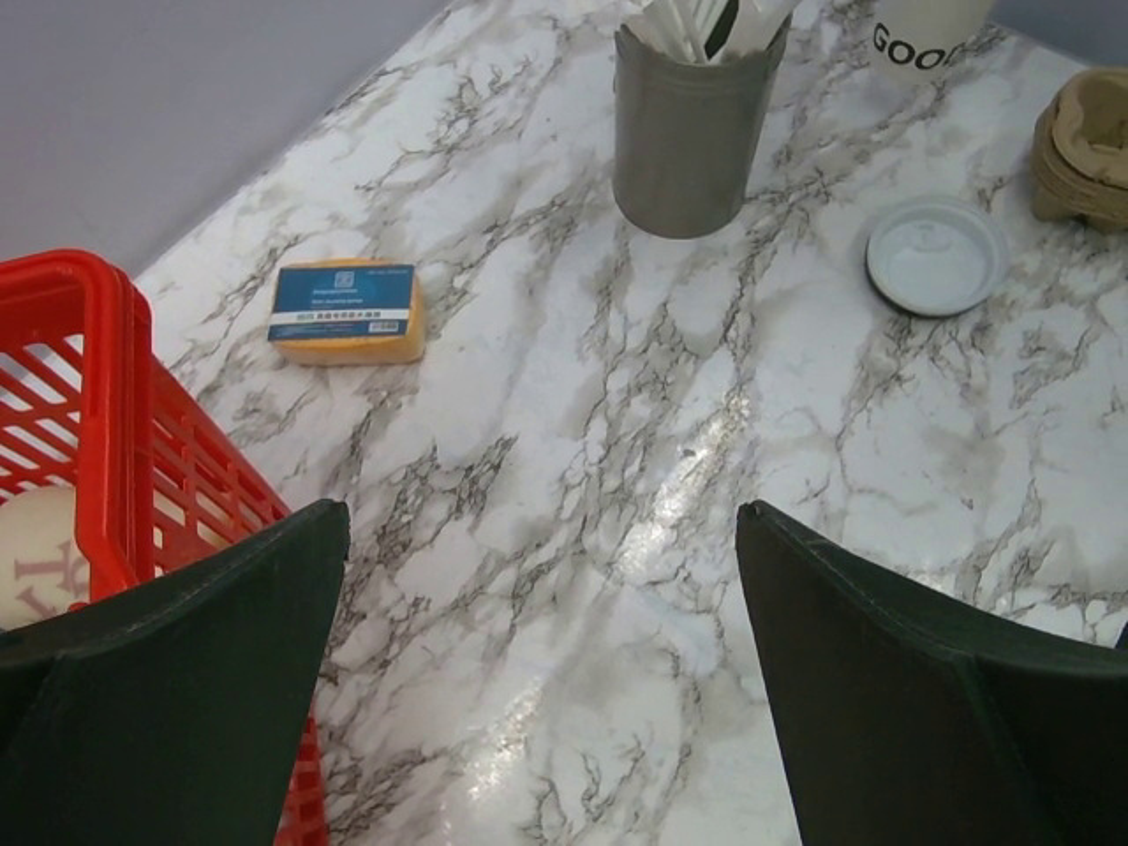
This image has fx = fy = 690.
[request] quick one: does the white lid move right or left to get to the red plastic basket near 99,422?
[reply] Left.
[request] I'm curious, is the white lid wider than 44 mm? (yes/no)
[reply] Yes.
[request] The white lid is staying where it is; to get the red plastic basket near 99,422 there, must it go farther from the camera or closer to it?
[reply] Farther.
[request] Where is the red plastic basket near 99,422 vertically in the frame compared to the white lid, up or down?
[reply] Down.
